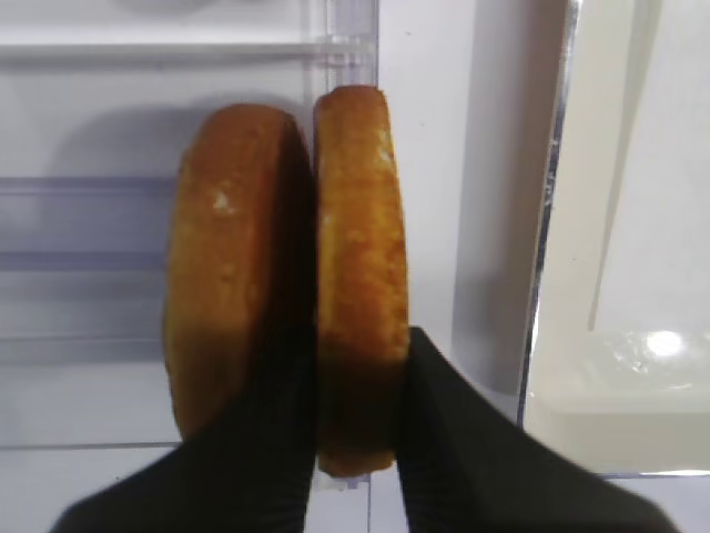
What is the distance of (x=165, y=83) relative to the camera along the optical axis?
0.184 metres

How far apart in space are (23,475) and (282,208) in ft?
0.719

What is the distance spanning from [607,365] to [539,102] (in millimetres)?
112

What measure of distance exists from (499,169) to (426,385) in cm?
12.3

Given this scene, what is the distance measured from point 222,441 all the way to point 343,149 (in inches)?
2.25

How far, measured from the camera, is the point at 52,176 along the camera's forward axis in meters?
0.195

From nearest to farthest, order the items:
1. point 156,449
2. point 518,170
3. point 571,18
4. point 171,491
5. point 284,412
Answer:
1. point 171,491
2. point 284,412
3. point 571,18
4. point 518,170
5. point 156,449

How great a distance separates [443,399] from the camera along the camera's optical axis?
8.5 centimetres

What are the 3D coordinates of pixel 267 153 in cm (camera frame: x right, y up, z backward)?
(-1.8, 1.8, -11.4)

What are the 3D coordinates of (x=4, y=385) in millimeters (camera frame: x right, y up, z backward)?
(-147, -60, -229)

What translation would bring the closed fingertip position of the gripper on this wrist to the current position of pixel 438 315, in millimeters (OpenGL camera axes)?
(32, -2, -96)

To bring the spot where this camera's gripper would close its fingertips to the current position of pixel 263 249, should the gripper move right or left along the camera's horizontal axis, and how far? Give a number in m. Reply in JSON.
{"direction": "left", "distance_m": 0.019}

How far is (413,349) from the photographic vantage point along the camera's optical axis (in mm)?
104

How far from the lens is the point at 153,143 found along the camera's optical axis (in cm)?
19.1

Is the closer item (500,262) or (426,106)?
(426,106)

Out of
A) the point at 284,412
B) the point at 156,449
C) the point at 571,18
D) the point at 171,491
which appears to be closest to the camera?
the point at 171,491

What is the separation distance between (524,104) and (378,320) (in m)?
0.119

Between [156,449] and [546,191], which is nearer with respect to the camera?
[546,191]

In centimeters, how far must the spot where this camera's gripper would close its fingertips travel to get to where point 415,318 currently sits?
9.9

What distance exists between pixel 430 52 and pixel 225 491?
0.155 metres

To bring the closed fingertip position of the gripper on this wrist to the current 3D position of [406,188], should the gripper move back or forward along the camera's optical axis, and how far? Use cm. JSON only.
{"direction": "forward", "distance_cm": 7.6}

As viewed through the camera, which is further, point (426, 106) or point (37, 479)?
point (37, 479)

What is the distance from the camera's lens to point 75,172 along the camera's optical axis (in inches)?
7.68

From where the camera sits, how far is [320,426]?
0.348 feet

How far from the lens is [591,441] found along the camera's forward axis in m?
0.235

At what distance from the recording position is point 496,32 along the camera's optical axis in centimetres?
17.8

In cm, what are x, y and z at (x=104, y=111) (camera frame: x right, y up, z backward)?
(-8.6, 4.4, -18.7)
